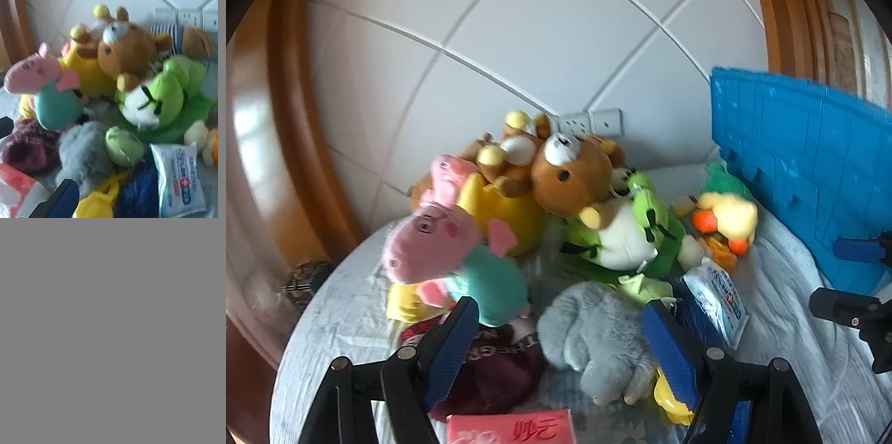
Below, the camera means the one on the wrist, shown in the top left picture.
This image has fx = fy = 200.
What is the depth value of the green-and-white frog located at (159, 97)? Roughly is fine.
313 mm
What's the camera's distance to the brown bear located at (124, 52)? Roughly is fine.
346 mm
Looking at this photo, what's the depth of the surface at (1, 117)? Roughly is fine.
605 mm
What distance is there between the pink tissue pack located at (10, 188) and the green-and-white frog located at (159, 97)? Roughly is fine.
283 mm
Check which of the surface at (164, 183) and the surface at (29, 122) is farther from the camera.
the surface at (29, 122)
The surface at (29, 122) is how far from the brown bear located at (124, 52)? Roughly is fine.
301 mm
